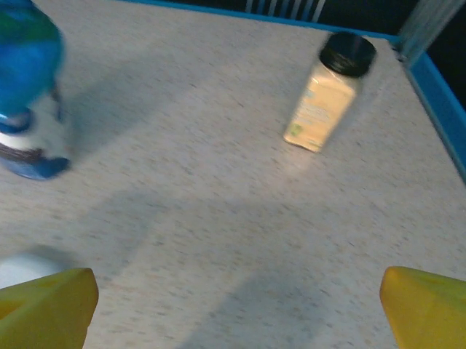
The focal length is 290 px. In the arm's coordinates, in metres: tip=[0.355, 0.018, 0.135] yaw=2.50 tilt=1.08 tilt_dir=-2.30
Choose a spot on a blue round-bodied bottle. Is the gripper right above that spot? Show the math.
Blue round-bodied bottle: pixel (25, 94)
Spot straight below the gripper: (207, 330)
Gap right in the image: about -0.114 m
Gap up in the image: about 0.102 m
Image right, in the arm's axes = (cos(yaw), sin(yaw)) = (cos(2.50), sin(2.50)) = (-0.801, 0.598)
Image up, in the arm's axes = (-sin(yaw), cos(yaw)) = (-0.598, -0.801)
Move = gap right * image right + gap up * image up = -0.114 * (-0.801, 0.598) + 0.102 * (-0.598, -0.801) = (0.030, -0.150) m
Target = tip + move = (0.355, 0.018) + (0.030, -0.150) = (0.385, -0.132) m
Length of the move = sqrt(0.030^2 + (-0.150)^2) = 0.153 m
Lined up (within 0.02 m)? 0.153 >= 0.02, so no
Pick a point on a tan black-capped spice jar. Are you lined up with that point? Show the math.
Tan black-capped spice jar: pixel (331, 91)
Spot straight below the gripper: (207, 330)
Gap right in the image: about 0.085 m
Gap up in the image: about 0.164 m
Image right, in the arm's axes = (cos(yaw), sin(yaw)) = (cos(2.50), sin(2.50)) = (-0.801, 0.598)
Image up, in the arm's axes = (-sin(yaw), cos(yaw)) = (-0.598, -0.801)
Move = gap right * image right + gap up * image up = 0.085 * (-0.801, 0.598) + 0.164 * (-0.598, -0.801) = (-0.166, -0.081) m
Target = tip + move = (0.355, 0.018) + (-0.166, -0.081) = (0.189, -0.063) m
Length of the move = sqrt((-0.166)^2 + (-0.081)^2) = 0.185 m
Lined up (within 0.02 m)? 0.185 >= 0.02, so no
